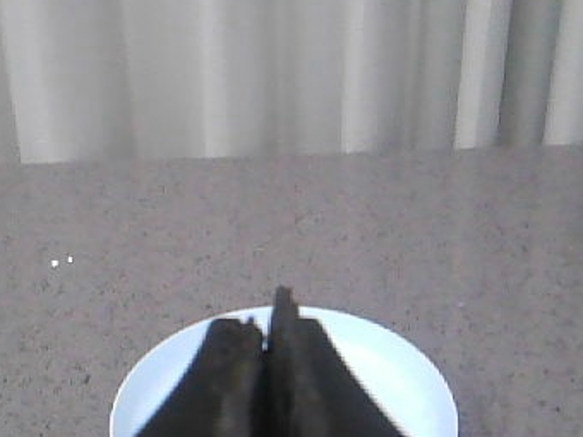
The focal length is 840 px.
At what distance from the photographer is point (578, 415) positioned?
47.6cm

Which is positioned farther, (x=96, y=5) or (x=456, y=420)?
(x=96, y=5)

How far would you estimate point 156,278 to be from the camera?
603mm

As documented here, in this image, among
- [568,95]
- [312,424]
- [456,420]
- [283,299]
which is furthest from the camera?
[568,95]

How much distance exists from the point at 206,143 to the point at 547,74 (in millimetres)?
326

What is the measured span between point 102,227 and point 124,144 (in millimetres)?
147

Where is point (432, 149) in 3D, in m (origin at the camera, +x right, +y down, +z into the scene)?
(0.133, -0.065, 0.791)

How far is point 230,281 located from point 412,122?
293mm

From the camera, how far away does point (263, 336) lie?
4.89 inches

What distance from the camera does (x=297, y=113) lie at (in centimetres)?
78.9

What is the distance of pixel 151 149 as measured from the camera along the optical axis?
31.29 inches

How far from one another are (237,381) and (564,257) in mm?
560

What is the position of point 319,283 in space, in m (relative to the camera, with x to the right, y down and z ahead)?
(0.020, 0.046, 0.594)

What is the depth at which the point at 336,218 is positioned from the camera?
2.218ft

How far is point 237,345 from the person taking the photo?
0.112m

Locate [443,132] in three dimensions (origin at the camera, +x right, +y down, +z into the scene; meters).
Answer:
(0.145, -0.082, 0.804)

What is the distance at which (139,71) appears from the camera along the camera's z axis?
2.485 feet

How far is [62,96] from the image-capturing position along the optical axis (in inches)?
29.36

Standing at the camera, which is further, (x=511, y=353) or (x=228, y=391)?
(x=511, y=353)

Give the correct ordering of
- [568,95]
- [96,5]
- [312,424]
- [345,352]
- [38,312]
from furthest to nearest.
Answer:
[568,95], [96,5], [38,312], [345,352], [312,424]

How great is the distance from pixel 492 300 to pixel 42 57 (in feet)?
1.402

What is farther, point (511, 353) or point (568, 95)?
point (568, 95)

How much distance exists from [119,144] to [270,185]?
16.3 cm
